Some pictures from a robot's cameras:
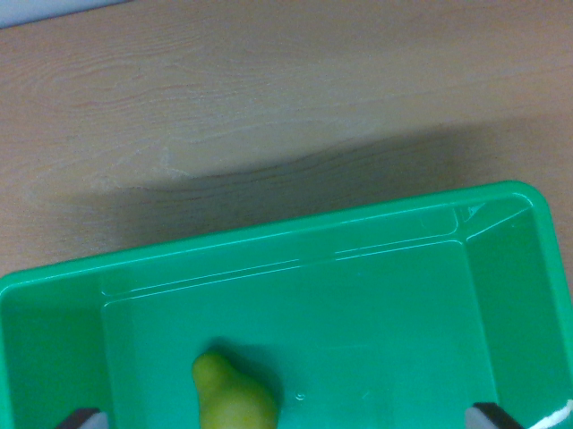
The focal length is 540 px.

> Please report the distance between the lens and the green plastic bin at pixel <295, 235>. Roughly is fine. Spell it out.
thirty-eight centimetres
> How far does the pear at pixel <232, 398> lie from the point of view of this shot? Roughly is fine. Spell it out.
forty-four centimetres
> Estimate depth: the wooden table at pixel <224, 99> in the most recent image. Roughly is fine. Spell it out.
fifty-three centimetres
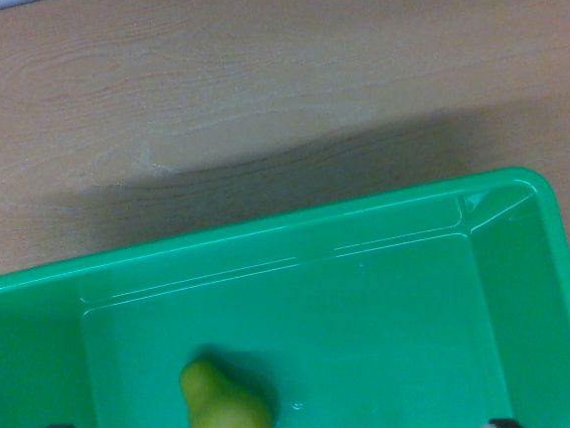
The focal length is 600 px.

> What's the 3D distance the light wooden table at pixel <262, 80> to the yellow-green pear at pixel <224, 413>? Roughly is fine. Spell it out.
twenty-eight centimetres
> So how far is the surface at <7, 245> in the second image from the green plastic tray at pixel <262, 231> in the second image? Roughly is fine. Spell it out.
twenty-eight centimetres
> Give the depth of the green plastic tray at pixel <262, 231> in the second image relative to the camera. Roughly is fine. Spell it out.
forty centimetres
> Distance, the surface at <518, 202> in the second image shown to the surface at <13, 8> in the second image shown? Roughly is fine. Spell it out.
forty-eight centimetres
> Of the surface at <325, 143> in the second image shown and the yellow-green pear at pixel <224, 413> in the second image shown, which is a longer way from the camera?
the surface at <325, 143> in the second image shown
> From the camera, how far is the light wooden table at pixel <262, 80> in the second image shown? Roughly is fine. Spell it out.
fifty-five centimetres
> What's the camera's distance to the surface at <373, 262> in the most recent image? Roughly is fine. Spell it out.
fifty-two centimetres
